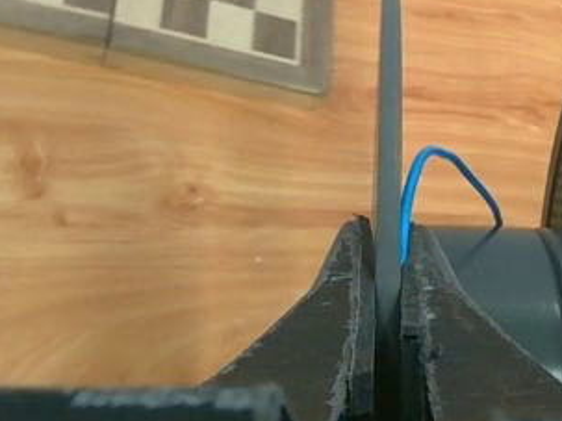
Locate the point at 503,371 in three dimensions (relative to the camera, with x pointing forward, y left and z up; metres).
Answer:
(0.082, -0.023, -0.017)

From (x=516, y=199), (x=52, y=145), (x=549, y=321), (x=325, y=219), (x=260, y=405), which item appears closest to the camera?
(x=260, y=405)

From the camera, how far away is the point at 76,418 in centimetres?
3.7

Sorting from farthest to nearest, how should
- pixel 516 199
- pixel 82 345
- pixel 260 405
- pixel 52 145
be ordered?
pixel 516 199
pixel 52 145
pixel 82 345
pixel 260 405

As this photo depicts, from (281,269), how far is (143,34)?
6.58 inches

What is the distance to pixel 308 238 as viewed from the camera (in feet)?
1.709

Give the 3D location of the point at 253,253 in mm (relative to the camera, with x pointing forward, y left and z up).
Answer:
(505, 16, -26)

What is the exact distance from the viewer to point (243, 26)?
0.526 meters

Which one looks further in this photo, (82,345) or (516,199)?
(516,199)

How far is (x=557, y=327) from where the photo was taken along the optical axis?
16.0cm

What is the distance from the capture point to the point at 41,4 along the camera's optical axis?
0.483 meters

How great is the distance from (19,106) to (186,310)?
6.03 inches

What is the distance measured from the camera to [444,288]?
4.29 inches

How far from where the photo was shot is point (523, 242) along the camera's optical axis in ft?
0.578

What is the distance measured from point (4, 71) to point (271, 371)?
446 millimetres

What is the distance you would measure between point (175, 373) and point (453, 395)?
406 mm

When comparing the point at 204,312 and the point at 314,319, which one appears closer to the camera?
the point at 314,319

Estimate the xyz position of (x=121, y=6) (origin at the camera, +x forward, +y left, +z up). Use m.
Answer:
(0.500, 0.096, 0.125)

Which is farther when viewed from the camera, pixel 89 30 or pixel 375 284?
pixel 89 30

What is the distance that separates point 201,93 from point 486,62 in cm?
23.8

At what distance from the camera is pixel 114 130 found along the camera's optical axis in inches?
19.75

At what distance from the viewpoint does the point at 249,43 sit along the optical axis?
523mm

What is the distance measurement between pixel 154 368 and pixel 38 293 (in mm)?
74
